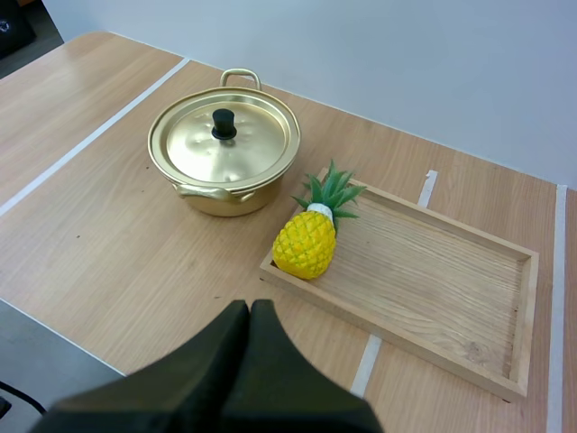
- What's the distance from my viewpoint to the spot at 301,382? Roughly is fine. Answer in a sentence.
- I'd estimate 6 cm.
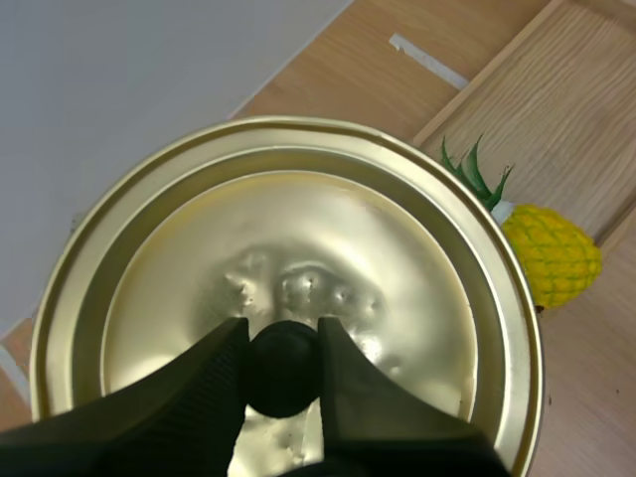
- What's the distance from my viewpoint to the spot at 401,116? Roughly is fine. Answer in a sentence.
- I'd estimate 34 cm.
